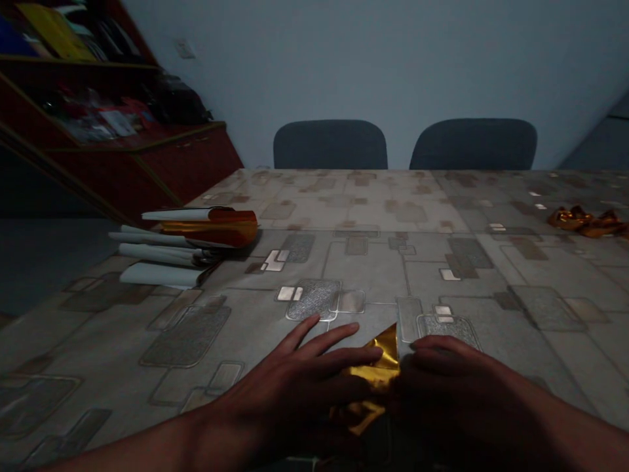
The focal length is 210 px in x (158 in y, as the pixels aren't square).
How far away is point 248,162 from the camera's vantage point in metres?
1.86

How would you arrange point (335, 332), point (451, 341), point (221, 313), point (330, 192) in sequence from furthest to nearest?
point (330, 192), point (221, 313), point (335, 332), point (451, 341)

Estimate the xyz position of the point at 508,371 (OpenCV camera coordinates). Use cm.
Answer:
(15.0, 14.1, 13.6)

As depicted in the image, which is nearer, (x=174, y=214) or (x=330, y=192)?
(x=174, y=214)

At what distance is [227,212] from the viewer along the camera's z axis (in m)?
0.38

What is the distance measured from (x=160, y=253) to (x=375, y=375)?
35.4 cm

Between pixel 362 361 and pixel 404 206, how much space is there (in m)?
0.39

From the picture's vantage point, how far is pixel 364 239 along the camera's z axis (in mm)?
378

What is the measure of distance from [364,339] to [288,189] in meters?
0.51

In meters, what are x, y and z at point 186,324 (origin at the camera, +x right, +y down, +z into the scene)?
(-0.154, 0.146, 0.297)

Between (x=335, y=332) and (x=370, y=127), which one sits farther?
(x=370, y=127)

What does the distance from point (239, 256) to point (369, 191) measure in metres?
0.37

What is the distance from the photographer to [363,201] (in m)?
0.49

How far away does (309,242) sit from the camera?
0.39 metres

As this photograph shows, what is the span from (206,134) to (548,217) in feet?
5.72

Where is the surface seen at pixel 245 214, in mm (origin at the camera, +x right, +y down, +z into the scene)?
(-113, -50, 385)

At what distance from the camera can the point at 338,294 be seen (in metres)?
0.29

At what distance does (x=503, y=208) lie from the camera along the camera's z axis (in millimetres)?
399

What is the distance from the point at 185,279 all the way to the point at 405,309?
1.058 feet

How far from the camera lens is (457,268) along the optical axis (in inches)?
11.35

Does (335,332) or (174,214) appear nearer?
(335,332)

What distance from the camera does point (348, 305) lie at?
0.27 meters

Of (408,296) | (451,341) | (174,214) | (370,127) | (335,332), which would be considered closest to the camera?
(451,341)
